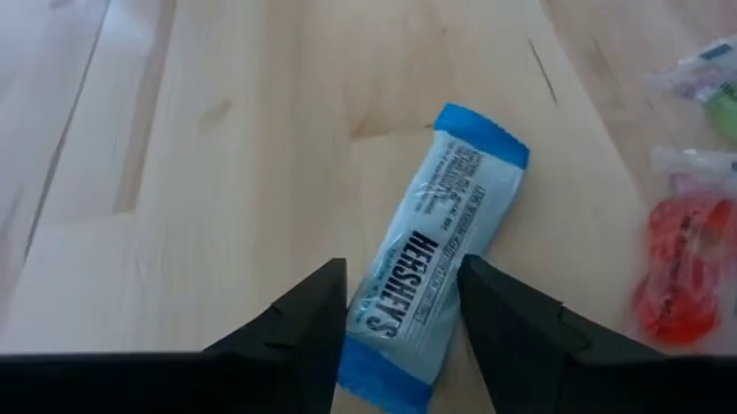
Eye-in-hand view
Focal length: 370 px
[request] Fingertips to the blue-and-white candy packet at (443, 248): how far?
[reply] 0.6 in
